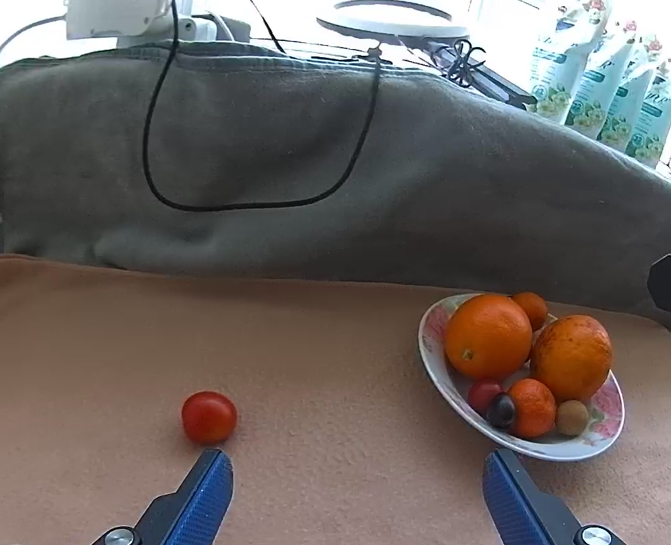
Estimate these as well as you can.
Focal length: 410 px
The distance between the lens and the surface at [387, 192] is 30.5 cm.
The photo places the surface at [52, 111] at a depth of 25.9 cm.
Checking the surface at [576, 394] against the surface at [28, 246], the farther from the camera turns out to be the surface at [28, 246].
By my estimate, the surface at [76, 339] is 26.5 cm from the camera.
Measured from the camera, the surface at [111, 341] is 27.1 cm away.
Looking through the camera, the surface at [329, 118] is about 28.7 cm away.
